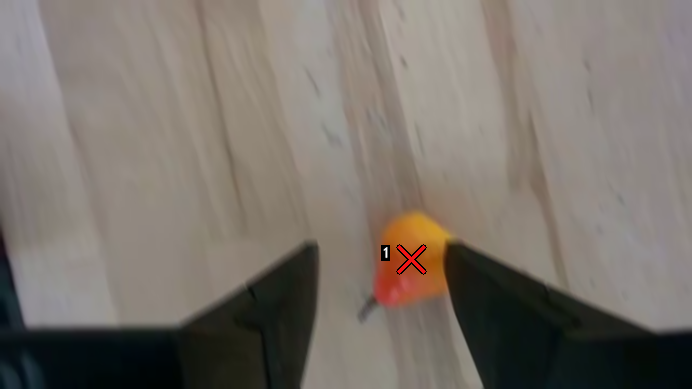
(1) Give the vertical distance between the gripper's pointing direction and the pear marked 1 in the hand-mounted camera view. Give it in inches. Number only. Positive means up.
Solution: -0.3
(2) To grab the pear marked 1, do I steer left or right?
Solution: right
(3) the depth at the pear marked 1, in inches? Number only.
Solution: 4.7
